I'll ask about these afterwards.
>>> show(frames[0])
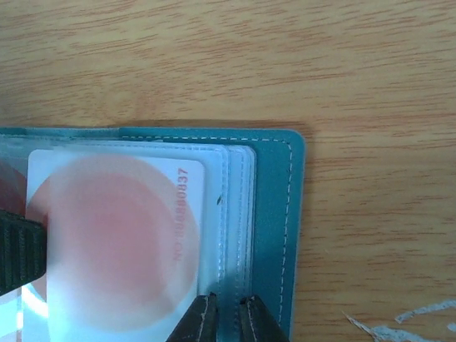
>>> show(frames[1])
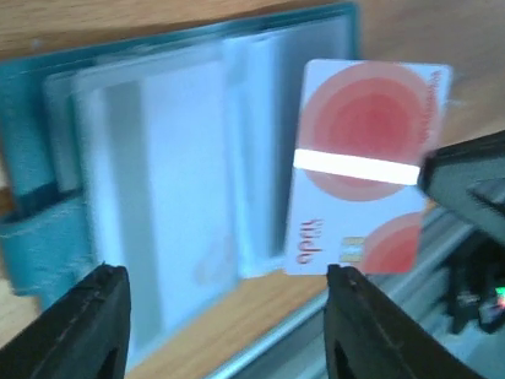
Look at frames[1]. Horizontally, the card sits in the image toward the right.
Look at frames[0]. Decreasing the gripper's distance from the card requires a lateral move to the left.
